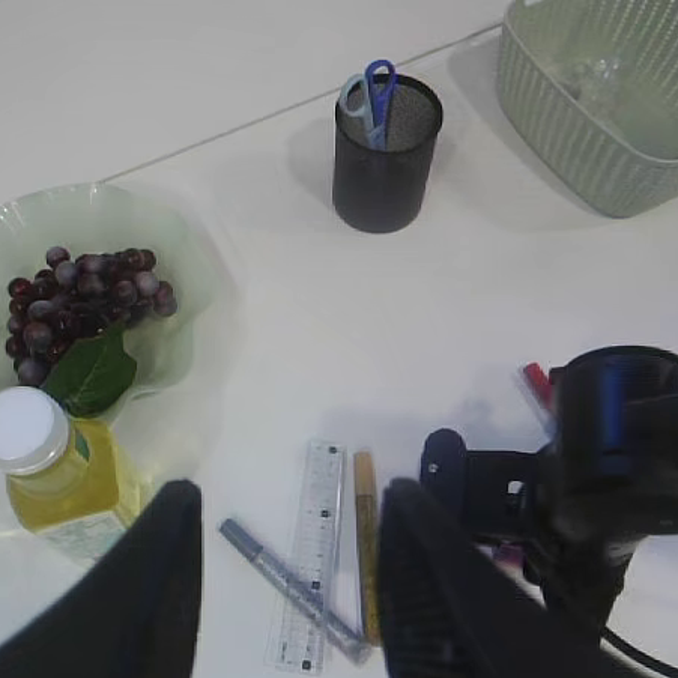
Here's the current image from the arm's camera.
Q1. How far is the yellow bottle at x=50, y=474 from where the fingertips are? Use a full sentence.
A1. The yellow bottle at x=50, y=474 lies roughly 28.1 centimeters from the fingertips.

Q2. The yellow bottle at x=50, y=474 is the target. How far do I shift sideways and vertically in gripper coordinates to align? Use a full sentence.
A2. To line the gripper up with the yellow bottle at x=50, y=474 in its own frame, it should move 11.8 centimeters left and 12.6 centimeters down.

